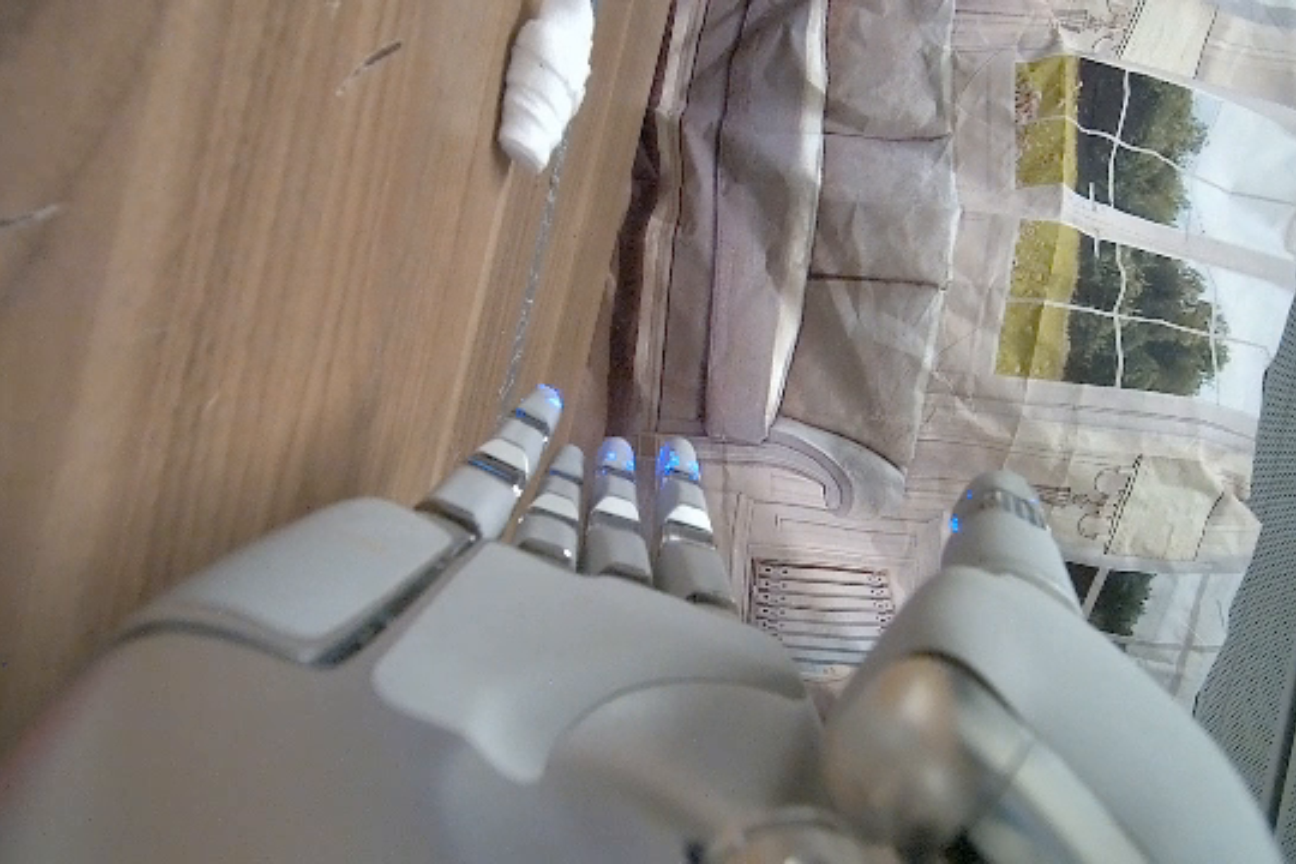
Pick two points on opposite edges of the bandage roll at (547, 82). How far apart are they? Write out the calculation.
True span ~ 3.6 cm
Opposite edges: (506, 74), (583, 90)
Apparent span = sqrt((583 - 506)**2 + (90 - 74)**2) = 79 px
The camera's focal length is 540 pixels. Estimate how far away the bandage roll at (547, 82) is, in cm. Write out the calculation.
Depth = focal length * true span / apparent span = 540 * 3.6 / 79 = 24.6 cm
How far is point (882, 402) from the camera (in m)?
0.610
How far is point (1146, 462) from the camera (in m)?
0.573
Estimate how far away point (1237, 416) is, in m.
0.589
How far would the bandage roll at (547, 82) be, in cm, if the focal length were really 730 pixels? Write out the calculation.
Depth = focal length * true span / apparent span = 730 * 3.6 / 79 = 33.3 cm
